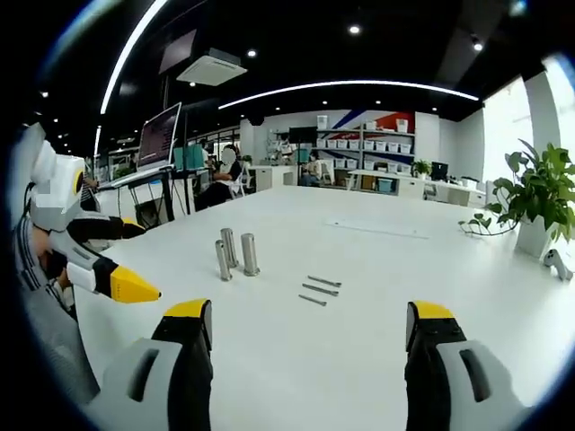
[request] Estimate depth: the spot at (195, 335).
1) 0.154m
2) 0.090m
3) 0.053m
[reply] 2)
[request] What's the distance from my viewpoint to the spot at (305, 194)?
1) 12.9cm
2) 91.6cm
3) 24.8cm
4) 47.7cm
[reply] 2)
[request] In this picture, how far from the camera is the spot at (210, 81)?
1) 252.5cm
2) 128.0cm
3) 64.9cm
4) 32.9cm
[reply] 1)
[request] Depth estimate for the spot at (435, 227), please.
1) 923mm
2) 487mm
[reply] 2)
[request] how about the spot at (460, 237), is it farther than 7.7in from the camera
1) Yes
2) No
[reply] 1)
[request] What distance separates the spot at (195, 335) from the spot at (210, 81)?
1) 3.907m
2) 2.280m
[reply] 1)
